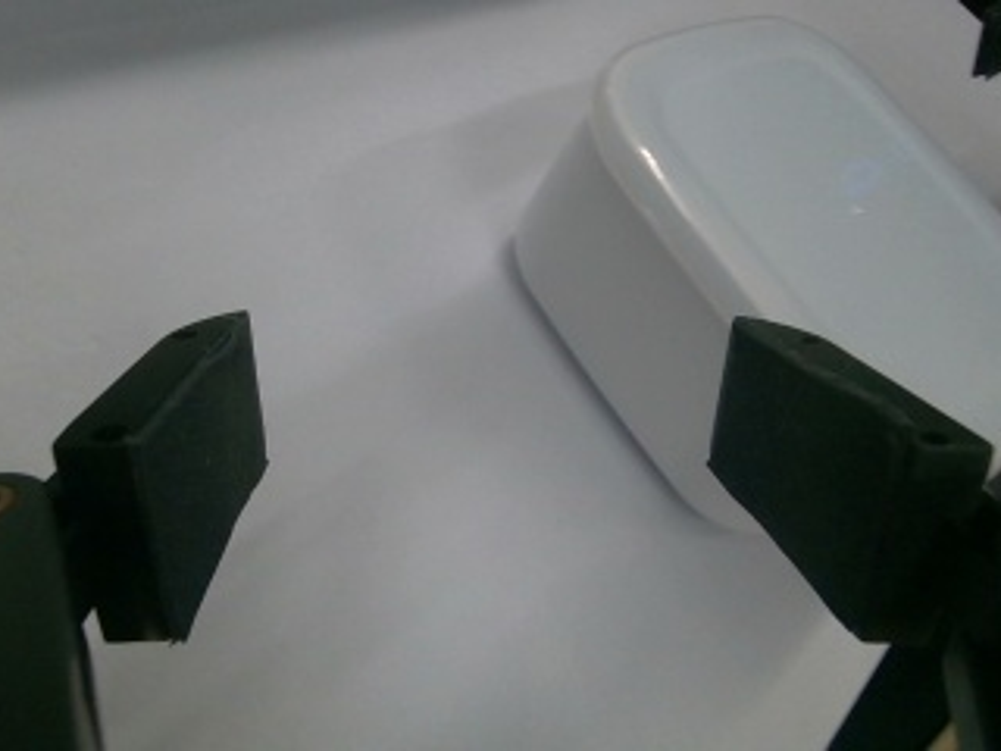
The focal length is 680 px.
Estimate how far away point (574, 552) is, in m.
0.171
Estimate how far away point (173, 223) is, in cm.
17.1
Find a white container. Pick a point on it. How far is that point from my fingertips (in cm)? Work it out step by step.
Where the fingertips would meet: at (474, 346), depth ≈ 10.8 cm
White container: at (749, 195), depth ≈ 15.5 cm
Forward = object depth − fingertip depth = 15.5 − 10.8 = 4.7 cm
Right of the fingertips ≈ 6.5 cm
Down from the fingertips ≈ -3.7 cm
Straight-line distance = √(forward² + right² + down²) = √(4.7² + 6.5² + (-3.7)²) = 8.8 cm
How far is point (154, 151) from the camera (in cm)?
17.9
